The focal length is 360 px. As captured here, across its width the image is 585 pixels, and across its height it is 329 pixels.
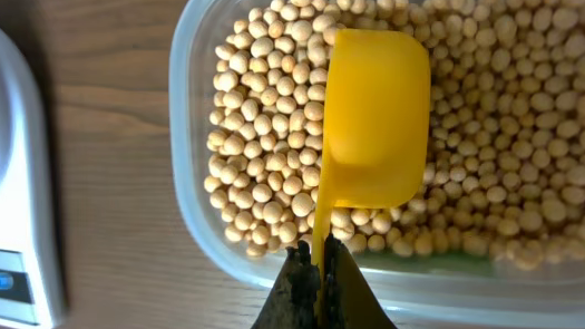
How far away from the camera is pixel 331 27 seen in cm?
12.8

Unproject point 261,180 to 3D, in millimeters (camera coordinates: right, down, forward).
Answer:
(-11, 6, 136)

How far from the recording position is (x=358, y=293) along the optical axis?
2.68 inches

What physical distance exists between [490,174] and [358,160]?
0.169 feet

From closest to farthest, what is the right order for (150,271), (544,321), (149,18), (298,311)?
(298,311) < (544,321) < (149,18) < (150,271)

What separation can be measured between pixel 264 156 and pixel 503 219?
87mm

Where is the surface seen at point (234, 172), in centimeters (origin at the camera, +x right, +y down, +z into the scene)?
(-2.1, 0.3, 13.6)

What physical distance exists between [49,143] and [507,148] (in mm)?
279

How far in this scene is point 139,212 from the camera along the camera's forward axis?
0.238m

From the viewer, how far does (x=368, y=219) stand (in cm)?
12.8

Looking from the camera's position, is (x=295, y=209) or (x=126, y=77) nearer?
(x=295, y=209)

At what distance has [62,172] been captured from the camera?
0.256 metres

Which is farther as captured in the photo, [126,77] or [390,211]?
[126,77]

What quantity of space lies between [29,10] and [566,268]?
0.330 m

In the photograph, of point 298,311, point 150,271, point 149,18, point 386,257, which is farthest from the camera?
point 150,271

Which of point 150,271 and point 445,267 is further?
point 150,271

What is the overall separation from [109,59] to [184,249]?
129 millimetres

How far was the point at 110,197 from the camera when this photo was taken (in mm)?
244

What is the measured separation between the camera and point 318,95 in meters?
0.129

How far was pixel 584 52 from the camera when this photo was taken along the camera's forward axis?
0.112 meters

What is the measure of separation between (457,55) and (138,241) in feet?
0.708

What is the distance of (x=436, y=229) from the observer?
0.411 feet

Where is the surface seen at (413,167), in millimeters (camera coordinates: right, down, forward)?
(37, 1, 109)
